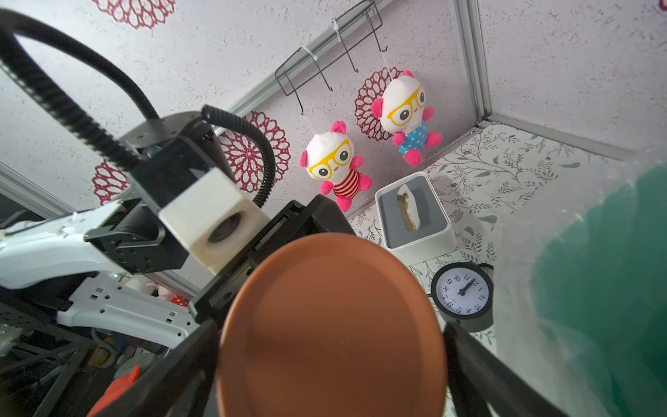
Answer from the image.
If the gripper had to move its fingertip point to the clock, what x, y, z displacement in millimetres along the camera axes (x right, y down, z forward) would that be?
(204, 68, 268)
